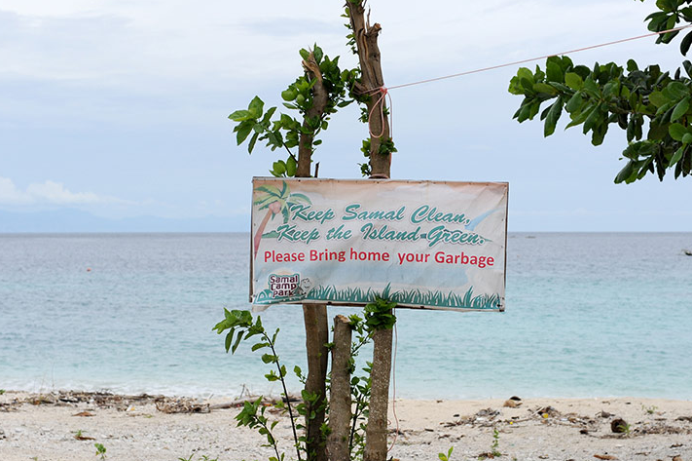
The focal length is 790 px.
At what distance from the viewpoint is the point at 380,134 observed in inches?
192

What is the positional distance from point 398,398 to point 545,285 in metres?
33.4

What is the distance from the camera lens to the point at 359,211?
4823 millimetres

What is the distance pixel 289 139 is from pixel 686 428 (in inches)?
256

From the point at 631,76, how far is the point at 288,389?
9.09 metres

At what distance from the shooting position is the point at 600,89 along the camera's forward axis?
5.43 metres

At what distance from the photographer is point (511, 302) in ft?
117

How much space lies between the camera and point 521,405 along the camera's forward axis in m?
10.7

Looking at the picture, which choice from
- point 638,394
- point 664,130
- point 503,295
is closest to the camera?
point 503,295

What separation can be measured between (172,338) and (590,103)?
1877cm

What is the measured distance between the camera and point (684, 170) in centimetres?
539

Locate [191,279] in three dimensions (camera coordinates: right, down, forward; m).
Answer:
(-10.22, 3.23, 52.29)

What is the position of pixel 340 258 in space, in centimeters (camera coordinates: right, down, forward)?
(-3, 17, 479)

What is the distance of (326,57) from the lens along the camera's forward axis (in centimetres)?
497

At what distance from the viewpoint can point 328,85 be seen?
5012 millimetres

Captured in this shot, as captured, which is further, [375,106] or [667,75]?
[667,75]

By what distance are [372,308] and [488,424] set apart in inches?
214

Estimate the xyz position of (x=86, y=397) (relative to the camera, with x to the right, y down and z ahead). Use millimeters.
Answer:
(-3901, 2503, 11849)

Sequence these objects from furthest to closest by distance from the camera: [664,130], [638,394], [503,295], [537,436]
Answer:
[638,394]
[537,436]
[664,130]
[503,295]

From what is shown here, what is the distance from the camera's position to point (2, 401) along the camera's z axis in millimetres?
11190

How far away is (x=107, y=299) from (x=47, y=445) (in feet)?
96.0

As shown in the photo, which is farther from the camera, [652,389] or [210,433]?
[652,389]

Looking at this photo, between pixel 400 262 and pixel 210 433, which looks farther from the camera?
pixel 210 433
